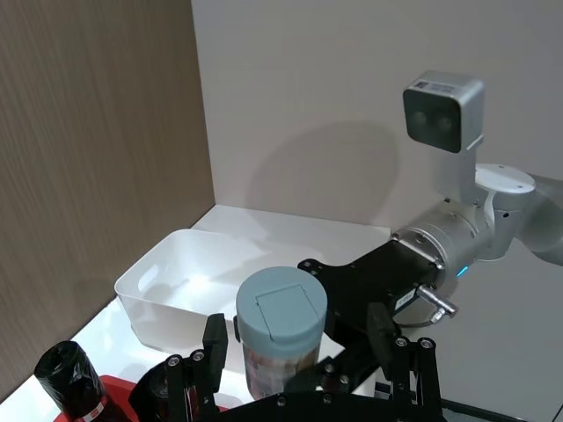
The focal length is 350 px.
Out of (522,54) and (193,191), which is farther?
(193,191)

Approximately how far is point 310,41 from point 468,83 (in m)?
0.57

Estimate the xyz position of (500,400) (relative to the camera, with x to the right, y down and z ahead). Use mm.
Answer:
(658, 589, 1040)

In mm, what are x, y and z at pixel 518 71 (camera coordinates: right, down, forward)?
(431, -246, 628)

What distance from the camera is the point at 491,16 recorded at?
600mm

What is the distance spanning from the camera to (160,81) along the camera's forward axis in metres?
0.69

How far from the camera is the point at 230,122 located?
0.85 metres

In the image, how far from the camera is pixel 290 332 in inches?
6.25

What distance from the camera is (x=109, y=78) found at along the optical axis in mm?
569

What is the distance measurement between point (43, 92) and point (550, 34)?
0.81m

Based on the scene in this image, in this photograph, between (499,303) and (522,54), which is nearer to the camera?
(522,54)

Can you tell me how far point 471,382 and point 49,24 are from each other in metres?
1.32

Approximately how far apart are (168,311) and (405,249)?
1.136ft

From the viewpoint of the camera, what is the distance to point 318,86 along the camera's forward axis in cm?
74.5

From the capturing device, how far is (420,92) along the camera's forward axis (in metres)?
0.22

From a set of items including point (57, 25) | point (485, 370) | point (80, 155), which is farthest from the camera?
point (485, 370)

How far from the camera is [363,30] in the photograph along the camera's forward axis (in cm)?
66.9

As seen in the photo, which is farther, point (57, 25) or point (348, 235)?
point (348, 235)

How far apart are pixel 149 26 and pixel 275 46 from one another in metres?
0.25

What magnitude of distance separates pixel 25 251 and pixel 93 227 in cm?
11.5

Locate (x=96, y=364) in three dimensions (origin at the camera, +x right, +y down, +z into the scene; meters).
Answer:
(-0.290, 0.246, 0.534)

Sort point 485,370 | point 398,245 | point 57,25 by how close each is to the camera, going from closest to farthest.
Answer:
point 398,245 < point 57,25 < point 485,370

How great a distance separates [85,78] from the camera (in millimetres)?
526
